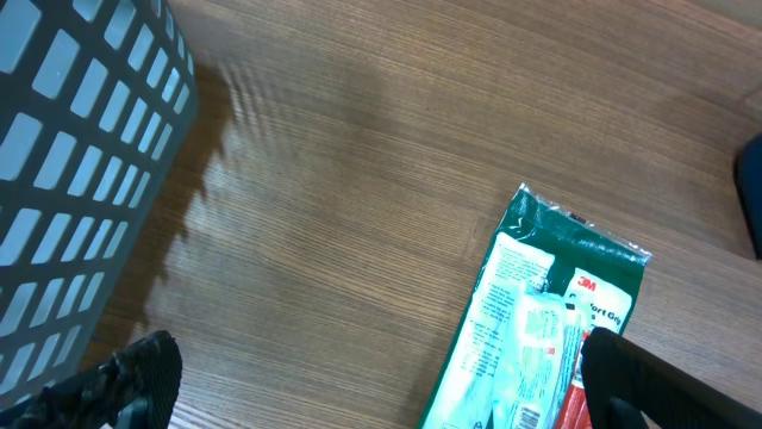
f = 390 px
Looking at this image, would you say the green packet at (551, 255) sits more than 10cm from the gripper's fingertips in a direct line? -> yep
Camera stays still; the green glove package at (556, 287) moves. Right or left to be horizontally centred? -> left
